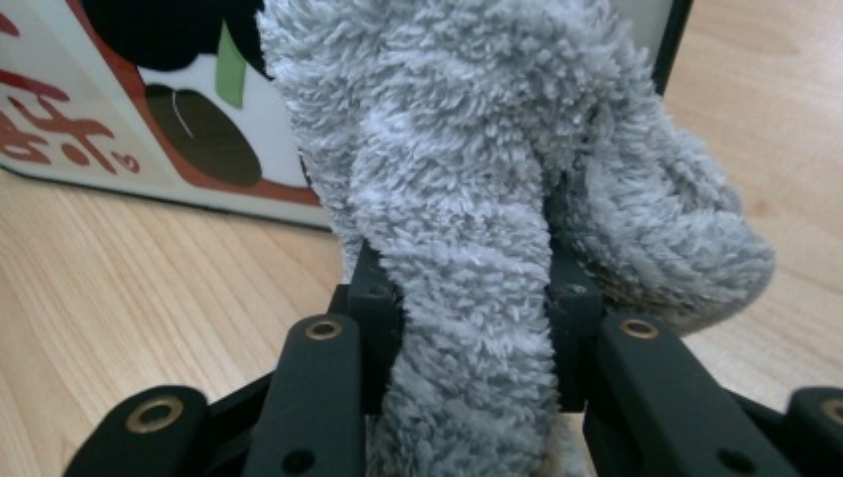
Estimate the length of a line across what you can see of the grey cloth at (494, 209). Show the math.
Actual size ≈ 7.7 cm
Edge pixels: (343, 253), (704, 150)
Apparent size = √((704 − 343)² + (253 − 150)²) = 375 px
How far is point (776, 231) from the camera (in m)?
0.128
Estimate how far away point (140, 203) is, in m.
0.200
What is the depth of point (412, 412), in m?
0.076
